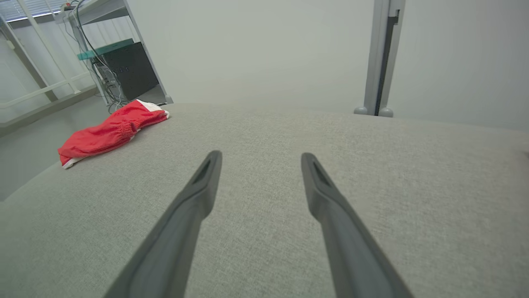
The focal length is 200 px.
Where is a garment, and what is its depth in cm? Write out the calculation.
Pixel: (112, 130)
Opposite edges: (105, 120), (119, 147)
Apparent span = √((119 - 105)² + (147 - 120)²) = 30 px
True span ≈ 6.2 cm
Depth = focal length × true span / apparent span = 200 × 6.2 / 30 = 41.3 cm
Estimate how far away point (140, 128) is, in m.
0.46
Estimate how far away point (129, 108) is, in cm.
53.2
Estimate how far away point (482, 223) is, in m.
0.17
